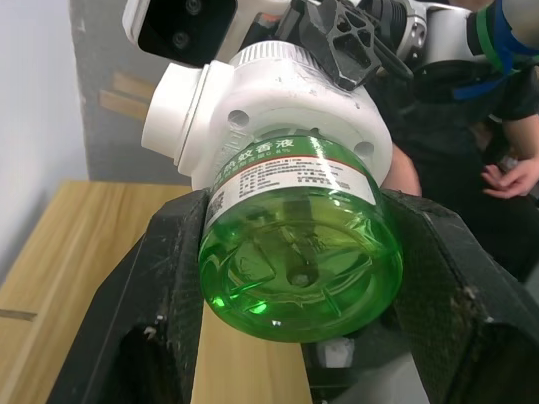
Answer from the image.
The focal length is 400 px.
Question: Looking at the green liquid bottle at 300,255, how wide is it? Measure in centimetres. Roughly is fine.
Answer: 4

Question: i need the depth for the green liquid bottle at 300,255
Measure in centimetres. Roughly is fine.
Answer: 8

